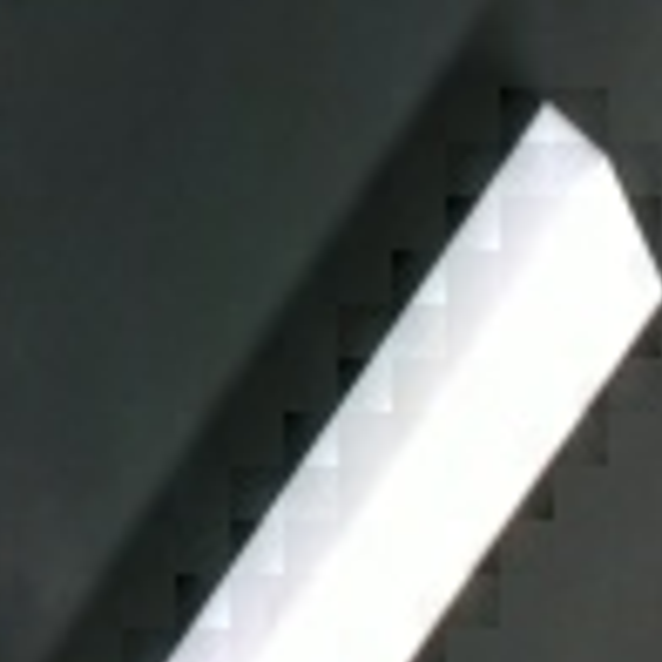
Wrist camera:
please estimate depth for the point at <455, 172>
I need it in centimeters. 23.5 cm
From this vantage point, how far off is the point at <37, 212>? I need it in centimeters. 21.8 cm
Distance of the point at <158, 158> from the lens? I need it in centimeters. 22.1 cm
